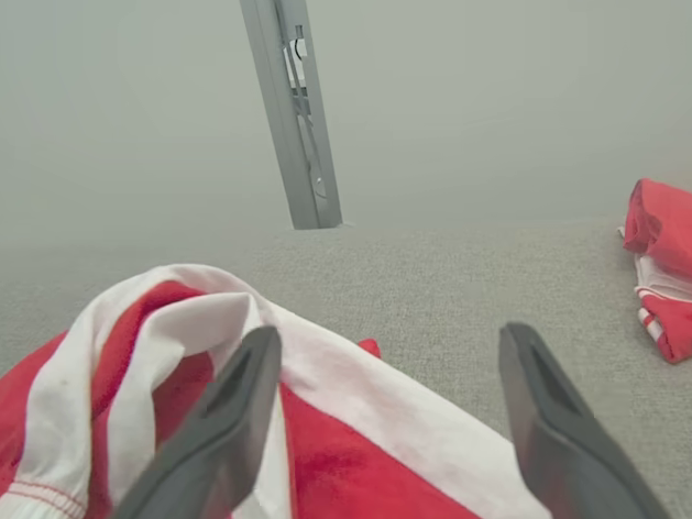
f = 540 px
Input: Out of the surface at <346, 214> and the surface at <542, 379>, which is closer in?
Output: surface at <542, 379>
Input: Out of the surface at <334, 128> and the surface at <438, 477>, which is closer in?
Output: surface at <438, 477>
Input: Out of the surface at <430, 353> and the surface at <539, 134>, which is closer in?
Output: surface at <430, 353>
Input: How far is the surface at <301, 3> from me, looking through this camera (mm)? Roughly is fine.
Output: 656
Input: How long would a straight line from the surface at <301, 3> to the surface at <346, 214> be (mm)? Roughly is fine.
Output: 269
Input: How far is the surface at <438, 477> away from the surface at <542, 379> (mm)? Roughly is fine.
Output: 98
